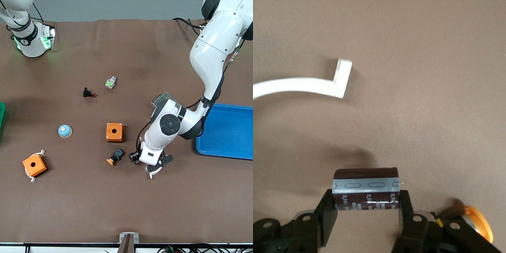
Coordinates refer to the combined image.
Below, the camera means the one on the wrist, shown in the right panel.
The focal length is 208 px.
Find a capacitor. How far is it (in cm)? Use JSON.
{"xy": [366, 190], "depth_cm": 13.8}
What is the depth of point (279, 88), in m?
0.13
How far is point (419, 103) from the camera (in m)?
0.18
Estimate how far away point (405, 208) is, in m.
0.13
